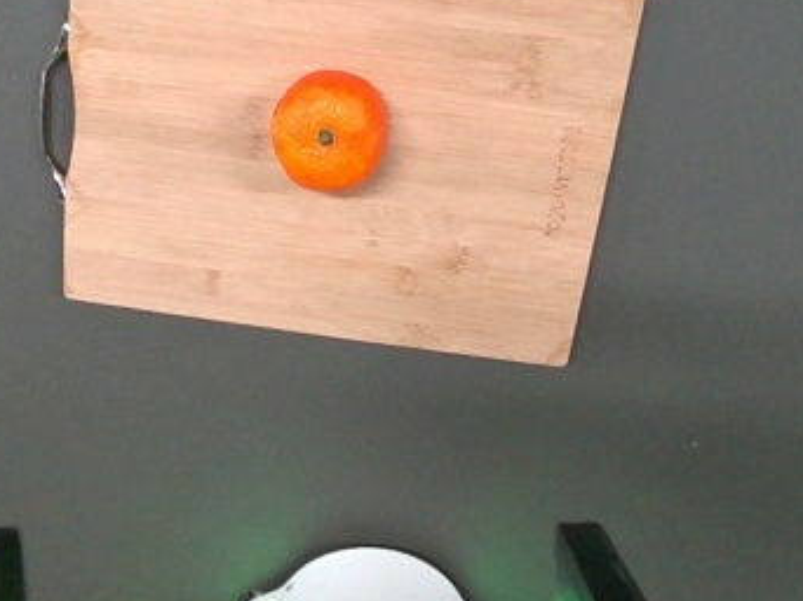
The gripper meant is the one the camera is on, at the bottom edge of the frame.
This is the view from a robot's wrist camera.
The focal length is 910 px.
* **claw tip to the wooden cutting board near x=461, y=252 distance:** 16 inches
* **fingertip-to-orange distance:** 14 inches
